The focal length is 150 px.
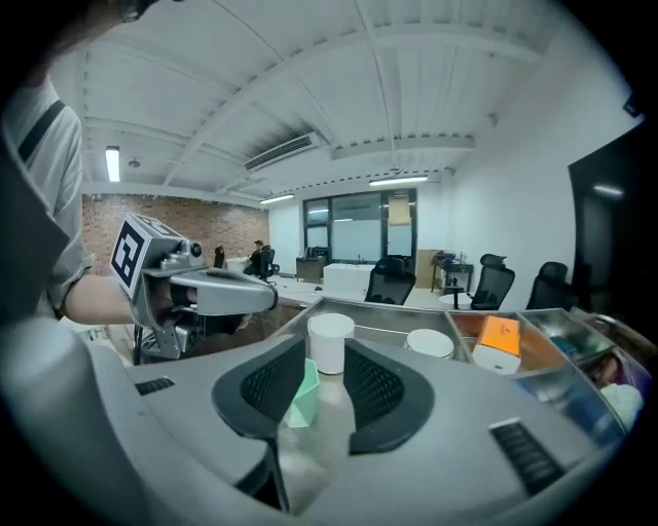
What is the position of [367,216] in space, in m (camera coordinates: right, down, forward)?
(1.155, -1.225, 4.013)

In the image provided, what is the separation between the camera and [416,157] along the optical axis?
2.421 meters

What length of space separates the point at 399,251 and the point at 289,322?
4.046 m

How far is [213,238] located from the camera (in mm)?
3765

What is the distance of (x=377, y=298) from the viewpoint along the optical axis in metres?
1.506

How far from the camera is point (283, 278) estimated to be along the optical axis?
4903mm

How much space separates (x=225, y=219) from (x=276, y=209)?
1650mm

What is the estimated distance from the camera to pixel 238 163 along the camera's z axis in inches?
102.47

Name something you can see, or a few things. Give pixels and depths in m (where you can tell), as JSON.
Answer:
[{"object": "mug", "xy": [330, 342], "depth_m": 0.244}, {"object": "cup", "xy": [299, 396]}]

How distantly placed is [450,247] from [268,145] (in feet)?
13.514

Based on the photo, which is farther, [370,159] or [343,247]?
[343,247]

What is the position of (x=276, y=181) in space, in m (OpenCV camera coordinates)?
(-1.248, -2.072, 3.651)

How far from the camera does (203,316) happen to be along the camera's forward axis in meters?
0.160

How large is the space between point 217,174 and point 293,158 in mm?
1998

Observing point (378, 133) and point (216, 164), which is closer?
point (378, 133)

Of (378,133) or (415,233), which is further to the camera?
(415,233)

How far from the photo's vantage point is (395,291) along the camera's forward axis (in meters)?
1.356

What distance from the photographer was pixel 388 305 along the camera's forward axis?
376 mm
